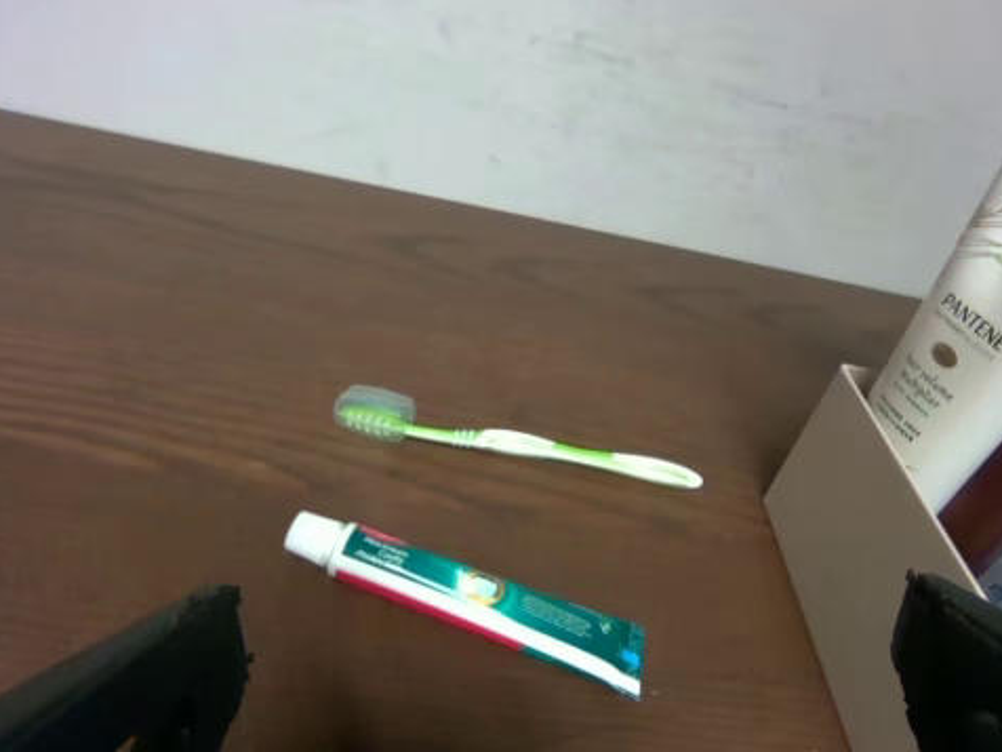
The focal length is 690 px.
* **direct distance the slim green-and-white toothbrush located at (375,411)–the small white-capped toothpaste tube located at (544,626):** 13.6 cm
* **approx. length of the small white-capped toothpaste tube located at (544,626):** 14.4 cm
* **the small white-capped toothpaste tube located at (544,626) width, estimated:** 2.1 cm
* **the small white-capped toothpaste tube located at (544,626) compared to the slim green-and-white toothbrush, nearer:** The small white-capped toothpaste tube
